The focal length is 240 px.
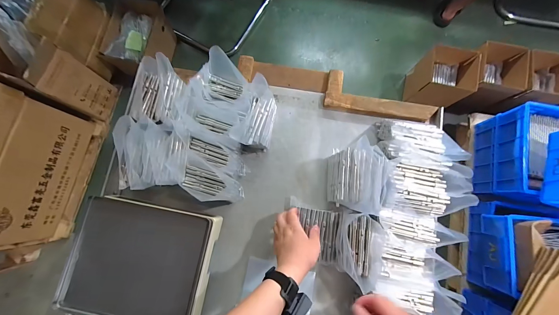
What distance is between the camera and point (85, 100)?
104.9cm

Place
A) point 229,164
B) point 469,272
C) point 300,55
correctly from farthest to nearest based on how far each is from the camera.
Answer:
point 300,55 → point 469,272 → point 229,164

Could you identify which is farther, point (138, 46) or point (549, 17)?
point (549, 17)

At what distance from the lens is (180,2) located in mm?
1559

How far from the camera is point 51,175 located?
1.005 metres

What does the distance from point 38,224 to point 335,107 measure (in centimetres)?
127.0

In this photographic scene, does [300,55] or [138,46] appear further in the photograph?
[300,55]

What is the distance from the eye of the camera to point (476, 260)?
3.205 feet

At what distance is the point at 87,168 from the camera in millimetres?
1205

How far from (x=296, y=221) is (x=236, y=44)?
1.185 m

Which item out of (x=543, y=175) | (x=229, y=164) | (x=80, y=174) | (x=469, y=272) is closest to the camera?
(x=229, y=164)

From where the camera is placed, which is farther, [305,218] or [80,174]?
[80,174]

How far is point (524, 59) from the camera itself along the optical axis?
1066 mm

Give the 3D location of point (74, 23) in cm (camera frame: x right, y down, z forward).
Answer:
(-82.6, -53.8, 97.7)

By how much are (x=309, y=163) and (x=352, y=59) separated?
966 mm

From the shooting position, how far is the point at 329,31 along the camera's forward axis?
4.507ft

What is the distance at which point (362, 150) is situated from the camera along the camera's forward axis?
1.769ft

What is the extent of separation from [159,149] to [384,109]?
1.844ft

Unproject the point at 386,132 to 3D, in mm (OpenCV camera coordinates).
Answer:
(255, -60, 577)

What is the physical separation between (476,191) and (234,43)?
140.3cm

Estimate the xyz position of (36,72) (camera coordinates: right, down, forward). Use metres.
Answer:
(-0.862, -0.301, 0.861)

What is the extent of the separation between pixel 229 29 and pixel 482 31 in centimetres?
148.0

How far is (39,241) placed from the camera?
107.6 cm
